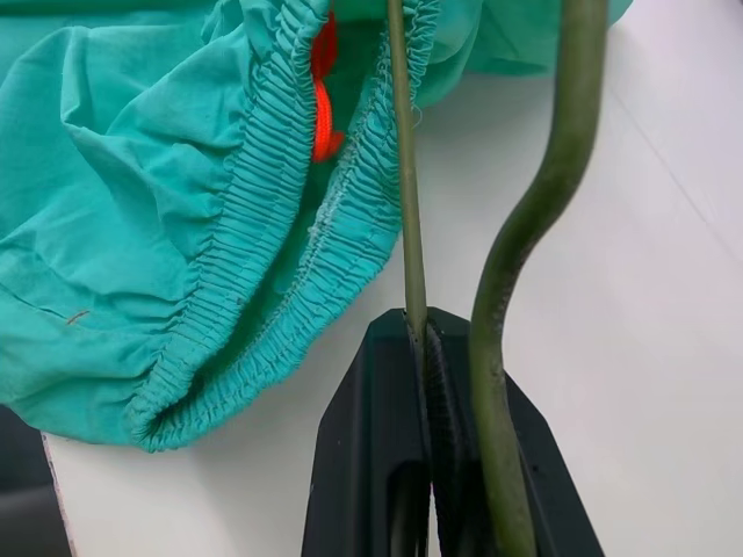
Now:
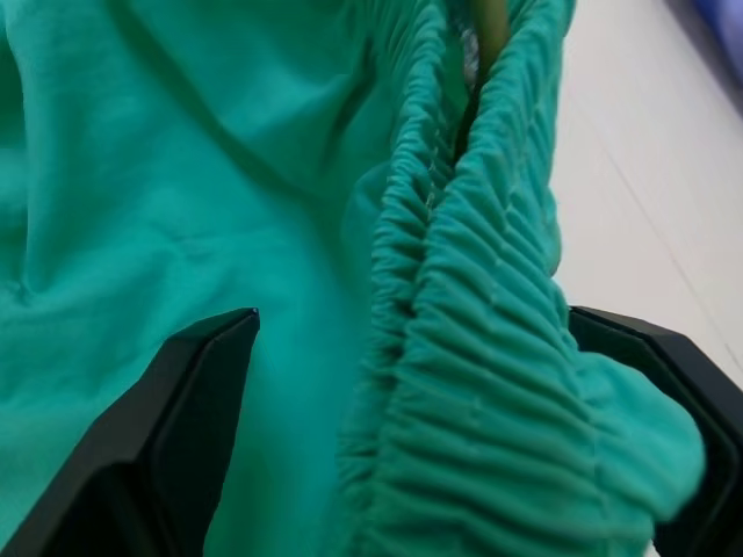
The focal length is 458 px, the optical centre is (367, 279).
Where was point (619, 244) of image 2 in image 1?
[677, 245]
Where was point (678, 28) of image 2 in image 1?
out of view
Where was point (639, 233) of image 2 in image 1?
[697, 233]
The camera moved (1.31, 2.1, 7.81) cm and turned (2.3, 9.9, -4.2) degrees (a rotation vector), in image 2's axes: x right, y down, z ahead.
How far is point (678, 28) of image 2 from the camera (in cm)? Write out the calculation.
Same point in image 1: out of view, so can't triangulate
Depth ≈ 38.5 cm
